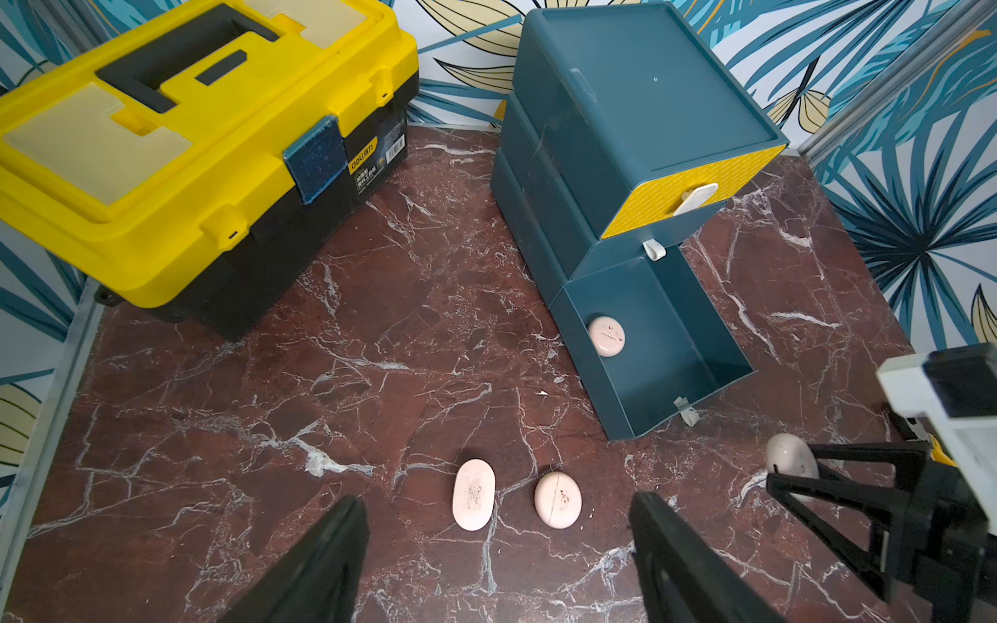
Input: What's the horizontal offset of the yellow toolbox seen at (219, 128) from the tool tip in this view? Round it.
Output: left 8in
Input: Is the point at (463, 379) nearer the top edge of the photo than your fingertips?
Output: yes
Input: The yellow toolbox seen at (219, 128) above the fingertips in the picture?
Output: yes
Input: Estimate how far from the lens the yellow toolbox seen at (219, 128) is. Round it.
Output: 11in
